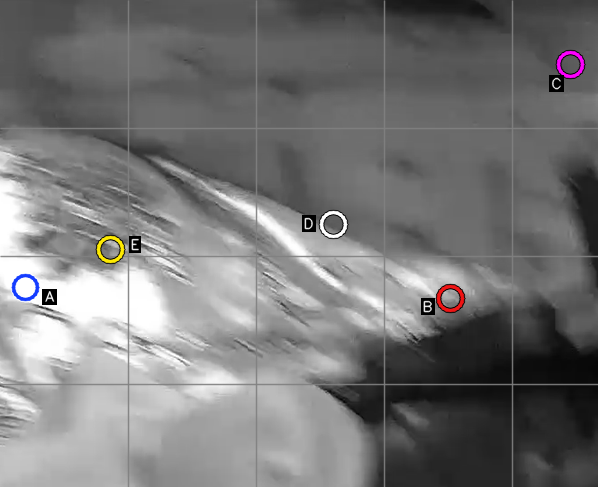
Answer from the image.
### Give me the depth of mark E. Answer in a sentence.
That's 526 millimeters.

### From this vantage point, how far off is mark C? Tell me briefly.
About 479 millimeters from the camera.

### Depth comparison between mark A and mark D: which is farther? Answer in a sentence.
Mark D sits farther back.

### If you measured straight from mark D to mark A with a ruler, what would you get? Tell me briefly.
Straight line: 283 millimeters.

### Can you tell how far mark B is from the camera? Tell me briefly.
Approximately 495 millimeters.

